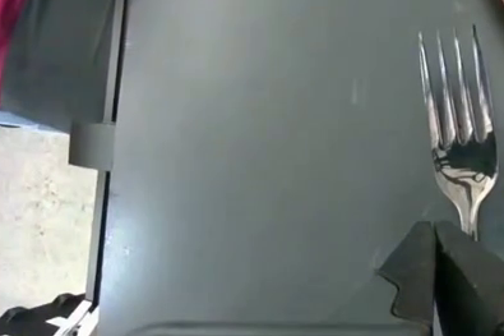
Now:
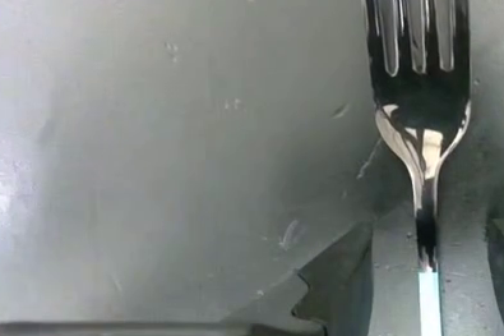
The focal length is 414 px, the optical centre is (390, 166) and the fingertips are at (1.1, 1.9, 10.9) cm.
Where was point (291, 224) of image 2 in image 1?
[378, 248]
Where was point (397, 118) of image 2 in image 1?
[450, 172]
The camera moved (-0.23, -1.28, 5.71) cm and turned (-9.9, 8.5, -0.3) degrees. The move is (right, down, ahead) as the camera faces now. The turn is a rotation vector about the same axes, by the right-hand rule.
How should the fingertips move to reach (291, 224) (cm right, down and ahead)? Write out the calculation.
Same point in image 1: (378, 248)
Lens distortion: small
Without the rotation = (378, 248) rotated by (9.9, -8.5, 0.3) degrees = (316, 176)
Shift in y = 176 − 224 = -48 px
Pixels from centre = 176 − 166 = 10 px
Depth = (focal length × move down − pixels from centre × move ahead) ÷ shift = (414 × (-1.28) − 10 × 5.71) ÷ (-48) = (-529.92 − 57.1) ÷ (-48) = -587.02 ÷ (-48) = 12.2 cm
Right of the camera = (x − centre x) × depth ÷ focal length = (291 − 390) × 12.2 ÷ 414 = -2.9 cm
Down from the camera = (y − centre y) × depth ÷ focal length = (224 − 166) × 12.2 ÷ 414 = 1.7 cm
Offset = (right, down, depth) − fingertips = (-2.9, 1.7, 12.2) − (1.1, 1.9, 10.9) = (-4.0, -0.2, 1.3) cm
Between the fingers? maybe
